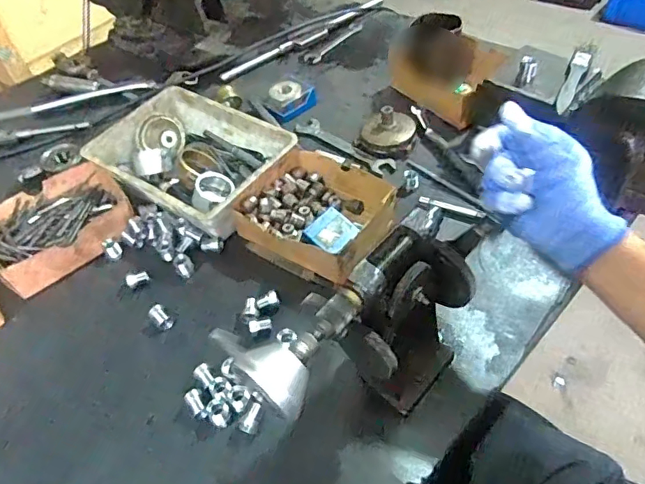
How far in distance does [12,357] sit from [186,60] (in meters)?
0.600

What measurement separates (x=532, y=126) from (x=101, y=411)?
48.0 cm

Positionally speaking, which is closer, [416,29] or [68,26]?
[416,29]

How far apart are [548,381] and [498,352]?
710 mm

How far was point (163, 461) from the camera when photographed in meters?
0.477

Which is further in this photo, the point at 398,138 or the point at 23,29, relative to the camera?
the point at 23,29

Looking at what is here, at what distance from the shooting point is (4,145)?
2.692 feet

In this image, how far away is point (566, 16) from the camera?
2157 millimetres

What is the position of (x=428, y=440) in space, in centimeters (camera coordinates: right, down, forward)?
(9.4, 17.8, 45.7)

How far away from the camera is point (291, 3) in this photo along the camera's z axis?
1.113m

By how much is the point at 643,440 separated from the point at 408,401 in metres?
0.760

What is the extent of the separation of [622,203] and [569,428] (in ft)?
2.017

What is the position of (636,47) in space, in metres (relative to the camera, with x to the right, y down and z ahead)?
(1.252, -0.776, 2.043)

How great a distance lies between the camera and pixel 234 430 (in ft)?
1.557

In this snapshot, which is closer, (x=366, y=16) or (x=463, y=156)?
(x=463, y=156)

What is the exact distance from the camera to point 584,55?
1.995 feet

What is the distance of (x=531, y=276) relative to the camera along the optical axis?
0.567 metres

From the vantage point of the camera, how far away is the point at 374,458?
1.454 ft

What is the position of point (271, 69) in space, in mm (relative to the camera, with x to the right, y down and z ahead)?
(-88, -299, 890)

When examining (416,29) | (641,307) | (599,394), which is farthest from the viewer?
(599,394)

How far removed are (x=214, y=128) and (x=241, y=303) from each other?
0.290 m

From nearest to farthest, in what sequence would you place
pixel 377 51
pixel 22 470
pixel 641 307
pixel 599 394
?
pixel 641 307 → pixel 22 470 → pixel 377 51 → pixel 599 394

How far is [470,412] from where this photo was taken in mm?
477
